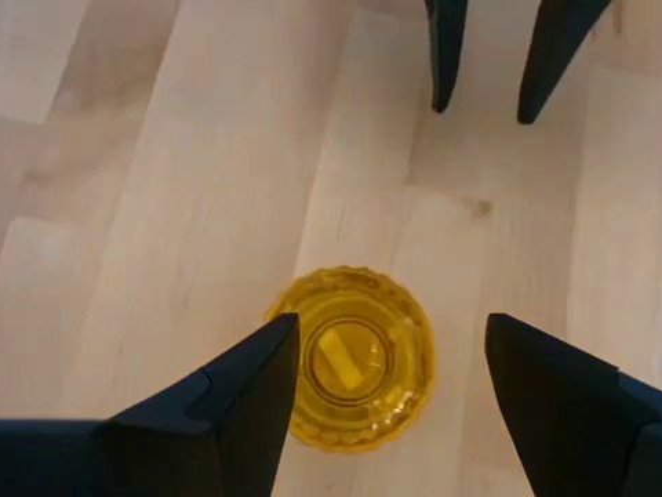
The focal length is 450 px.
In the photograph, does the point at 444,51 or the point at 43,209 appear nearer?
the point at 444,51

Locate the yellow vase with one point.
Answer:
[353,362]

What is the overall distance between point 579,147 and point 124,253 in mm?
248

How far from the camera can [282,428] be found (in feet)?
0.292

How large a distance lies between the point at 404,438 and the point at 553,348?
0.479 feet

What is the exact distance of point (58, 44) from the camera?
0.794 feet

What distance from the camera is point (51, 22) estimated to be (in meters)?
0.244

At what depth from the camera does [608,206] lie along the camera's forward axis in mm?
236

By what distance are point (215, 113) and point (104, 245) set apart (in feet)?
0.285

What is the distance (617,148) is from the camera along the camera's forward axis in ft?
0.798

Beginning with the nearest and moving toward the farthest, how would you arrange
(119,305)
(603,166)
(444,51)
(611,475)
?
(611,475) < (444,51) < (119,305) < (603,166)

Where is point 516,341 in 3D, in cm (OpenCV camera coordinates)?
(3.7, 1.9, 8.8)

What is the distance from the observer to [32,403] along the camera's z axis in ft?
0.679

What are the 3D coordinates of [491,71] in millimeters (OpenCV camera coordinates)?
(91, -100, 249)

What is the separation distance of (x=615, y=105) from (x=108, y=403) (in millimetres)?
310

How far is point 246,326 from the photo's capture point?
0.217m

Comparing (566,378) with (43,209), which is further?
(43,209)

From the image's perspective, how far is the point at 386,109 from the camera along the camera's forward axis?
0.242 m
